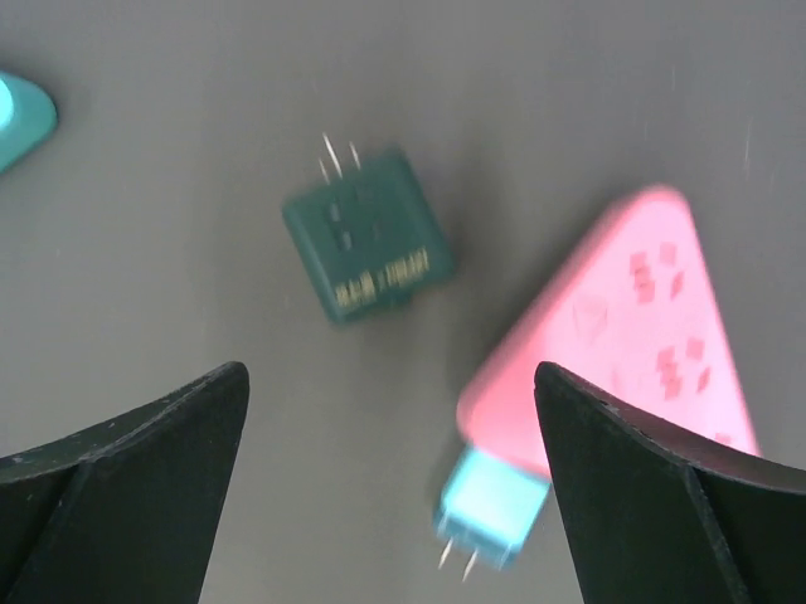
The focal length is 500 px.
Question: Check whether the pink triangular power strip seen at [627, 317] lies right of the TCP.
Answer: yes

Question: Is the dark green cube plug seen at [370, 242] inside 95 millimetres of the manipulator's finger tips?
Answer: yes

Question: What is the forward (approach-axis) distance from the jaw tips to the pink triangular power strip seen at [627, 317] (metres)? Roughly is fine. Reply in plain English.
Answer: The pink triangular power strip seen at [627, 317] lies ahead of the gripper tips, along the gripper axis, by 0.05 metres.

